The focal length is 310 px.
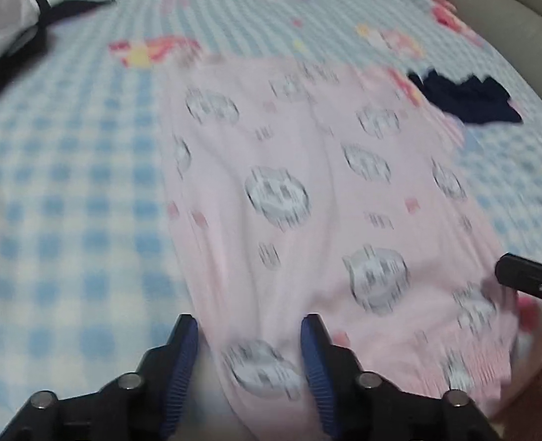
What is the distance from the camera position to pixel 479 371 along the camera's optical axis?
0.145m

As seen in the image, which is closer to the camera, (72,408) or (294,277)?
(72,408)

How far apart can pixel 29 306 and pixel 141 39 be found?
35.7cm

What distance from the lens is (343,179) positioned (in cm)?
21.2

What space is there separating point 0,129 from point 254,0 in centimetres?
58.0

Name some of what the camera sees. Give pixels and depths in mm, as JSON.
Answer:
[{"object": "bed", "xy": [65, 191], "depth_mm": 155}, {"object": "pink garment", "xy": [303, 191], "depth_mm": 194}]

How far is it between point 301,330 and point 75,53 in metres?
0.389

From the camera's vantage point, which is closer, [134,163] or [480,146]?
[134,163]

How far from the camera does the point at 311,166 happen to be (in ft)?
0.693

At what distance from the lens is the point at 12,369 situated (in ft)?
0.296

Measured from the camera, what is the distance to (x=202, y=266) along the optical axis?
0.482 ft

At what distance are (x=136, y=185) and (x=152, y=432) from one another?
0.472 ft

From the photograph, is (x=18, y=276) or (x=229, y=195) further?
(x=229, y=195)

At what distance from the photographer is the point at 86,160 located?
17.4cm

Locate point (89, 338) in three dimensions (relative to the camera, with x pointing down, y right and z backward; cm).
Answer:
(5.2, -8.0, -11.1)

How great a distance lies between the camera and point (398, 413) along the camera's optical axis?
5.9cm

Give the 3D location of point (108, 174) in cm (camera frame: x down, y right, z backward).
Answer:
(-3.1, -10.1, -17.1)

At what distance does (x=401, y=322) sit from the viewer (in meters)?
0.155
